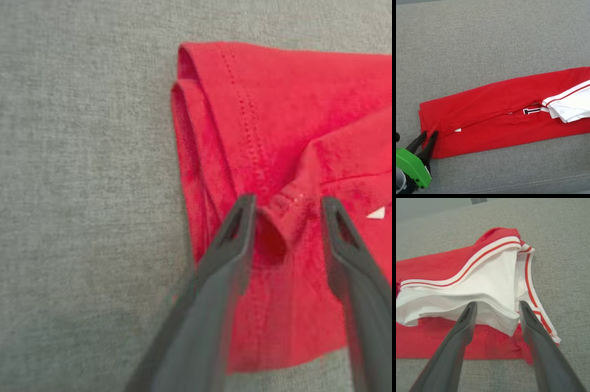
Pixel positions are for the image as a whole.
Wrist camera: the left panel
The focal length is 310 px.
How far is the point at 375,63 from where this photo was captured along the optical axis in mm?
155

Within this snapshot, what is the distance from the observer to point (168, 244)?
0.12m

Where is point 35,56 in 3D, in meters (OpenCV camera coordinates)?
(-0.056, -0.050, 0.123)

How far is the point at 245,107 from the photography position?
132 millimetres

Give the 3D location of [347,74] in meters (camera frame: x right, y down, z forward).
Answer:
(0.078, -0.065, 0.148)

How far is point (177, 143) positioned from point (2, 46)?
0.219 ft

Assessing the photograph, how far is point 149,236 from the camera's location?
116mm

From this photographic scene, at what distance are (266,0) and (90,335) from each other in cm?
16.9

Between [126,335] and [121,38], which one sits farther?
[121,38]

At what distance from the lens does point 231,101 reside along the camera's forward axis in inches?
5.16

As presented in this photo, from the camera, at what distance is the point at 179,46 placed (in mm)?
133

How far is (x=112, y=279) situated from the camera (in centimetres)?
11.2

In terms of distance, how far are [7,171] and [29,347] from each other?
0.177ft

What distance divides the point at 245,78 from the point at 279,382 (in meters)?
0.13

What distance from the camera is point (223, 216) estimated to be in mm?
118

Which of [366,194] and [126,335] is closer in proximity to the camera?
[126,335]

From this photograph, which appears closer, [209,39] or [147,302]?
[147,302]

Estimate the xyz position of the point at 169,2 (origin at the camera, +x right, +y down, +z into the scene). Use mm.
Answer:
(-12, -86, 141)

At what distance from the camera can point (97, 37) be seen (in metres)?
0.13

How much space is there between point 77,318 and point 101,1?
0.12 metres
